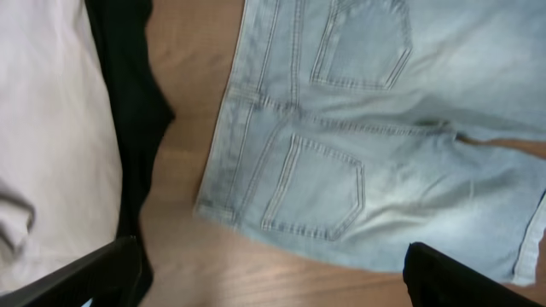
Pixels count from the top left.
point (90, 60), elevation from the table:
4.7 centimetres
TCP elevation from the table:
27.7 centimetres
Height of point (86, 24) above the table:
4.3 centimetres
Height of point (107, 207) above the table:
3.6 centimetres
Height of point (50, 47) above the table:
5.5 centimetres
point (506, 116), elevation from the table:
0.0 centimetres
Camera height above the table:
36.5 centimetres
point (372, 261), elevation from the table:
0.0 centimetres
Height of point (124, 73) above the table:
1.8 centimetres
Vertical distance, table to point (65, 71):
5.3 centimetres
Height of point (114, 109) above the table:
2.2 centimetres
